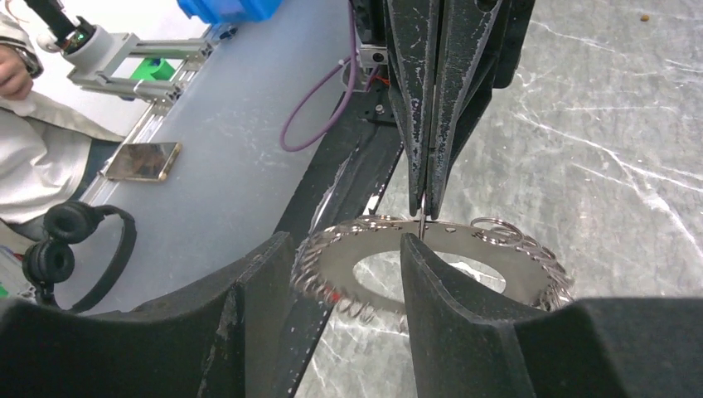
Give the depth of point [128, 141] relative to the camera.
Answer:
Estimated at 70.6 cm.
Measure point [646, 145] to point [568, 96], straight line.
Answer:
Around 9.7 cm, point to point.
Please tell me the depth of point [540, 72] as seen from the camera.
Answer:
44.0 cm, roughly.
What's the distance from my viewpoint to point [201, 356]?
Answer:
I'd estimate 6.5 cm.
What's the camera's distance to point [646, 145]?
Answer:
The depth is 35.5 cm.
